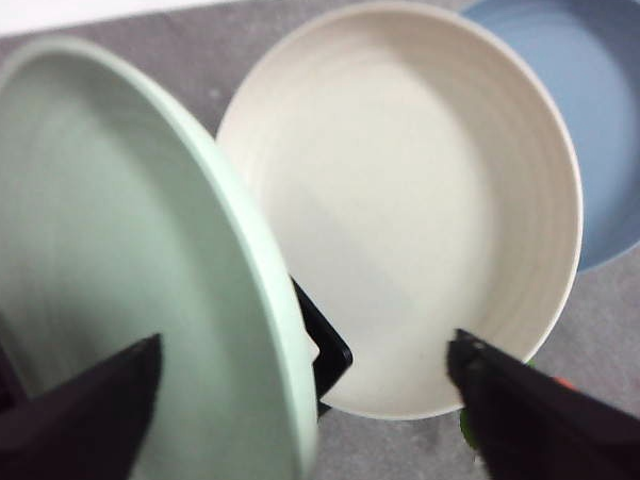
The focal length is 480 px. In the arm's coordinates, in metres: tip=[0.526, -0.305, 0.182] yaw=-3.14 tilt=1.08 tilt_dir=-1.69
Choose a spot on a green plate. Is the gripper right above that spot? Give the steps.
Green plate: at (98, 261)
Where the gripper would land: (306, 347)
Error right in the image ≈ -0.076 m
Error up in the image ≈ 0.059 m
Image right, in the arm's axes = (cos(yaw), sin(yaw)) = (cos(-3.14), sin(-3.14)) = (-1.000, -0.002)
Image up, in the arm's axes = (-sin(yaw), cos(yaw)) = (0.002, -1.000)
Move = error right × image right + error up × image up = -0.076 × (-1.000, -0.002) + 0.059 × (0.002, -1.000) = (0.076, -0.059) m
New position = tip + move = (0.526, -0.305) + (0.076, -0.059) = (0.602, -0.364) m
Distance to move = √(0.076² + (-0.059)²) = 0.096 m
Lined up (within 0.02 m)? 0.096 ≥ 0.02, so no
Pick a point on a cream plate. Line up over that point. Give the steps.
Cream plate: at (416, 207)
Where the gripper would land: (306, 347)
Error right in the image ≈ 0.064 m
Error up in the image ≈ 0.107 m
Image right, in the arm's axes = (cos(yaw), sin(yaw)) = (cos(-3.14), sin(-3.14)) = (-1.000, -0.002)
Image up, in the arm's axes = (-sin(yaw), cos(yaw)) = (0.002, -1.000)
Move = error right × image right + error up × image up = 0.064 × (-1.000, -0.002) + 0.107 × (0.002, -1.000) = (-0.064, -0.107) m
New position = tip + move = (0.526, -0.305) + (-0.064, -0.107) = (0.462, -0.412) m
Distance to move = √((-0.064)² + (-0.107)²) = 0.125 m
Lined up already (within 0.02 m)? 0.125 ≥ 0.02, so no
